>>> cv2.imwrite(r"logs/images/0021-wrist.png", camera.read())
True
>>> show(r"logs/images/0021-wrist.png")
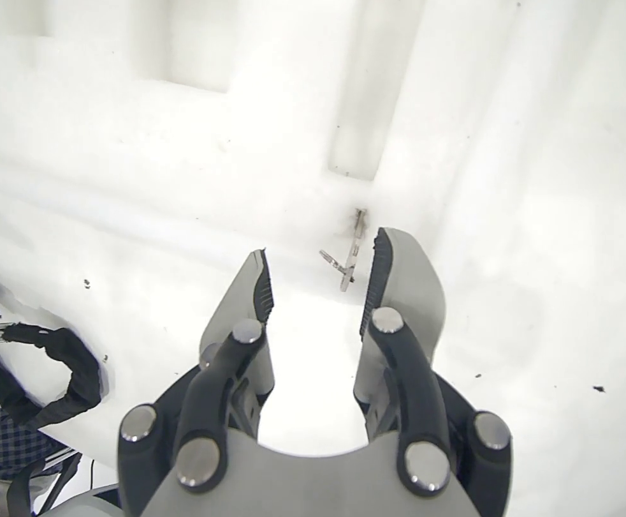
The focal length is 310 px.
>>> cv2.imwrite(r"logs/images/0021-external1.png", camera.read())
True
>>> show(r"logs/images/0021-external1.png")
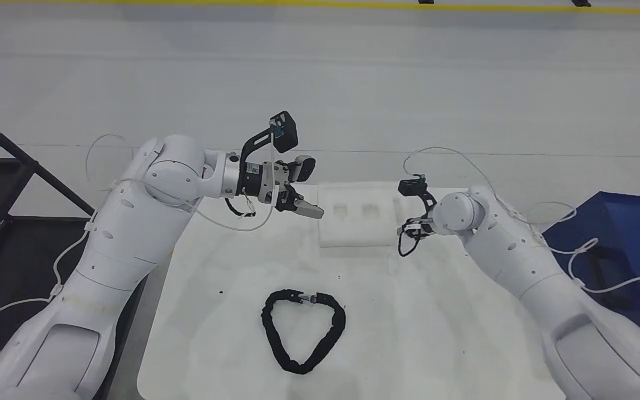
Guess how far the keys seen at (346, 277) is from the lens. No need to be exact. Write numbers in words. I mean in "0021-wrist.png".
Seven inches

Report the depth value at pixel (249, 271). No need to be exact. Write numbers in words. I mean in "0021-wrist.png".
Four inches

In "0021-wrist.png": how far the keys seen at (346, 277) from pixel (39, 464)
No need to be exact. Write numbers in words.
Thirty-four inches

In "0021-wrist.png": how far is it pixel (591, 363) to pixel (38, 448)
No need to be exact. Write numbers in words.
Thirty-nine inches

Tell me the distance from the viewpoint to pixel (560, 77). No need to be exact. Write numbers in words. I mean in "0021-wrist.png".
Five inches

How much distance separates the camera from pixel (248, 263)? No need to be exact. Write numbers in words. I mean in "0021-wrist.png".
Five inches

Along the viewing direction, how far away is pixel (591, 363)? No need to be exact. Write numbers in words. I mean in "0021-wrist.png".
Seven inches

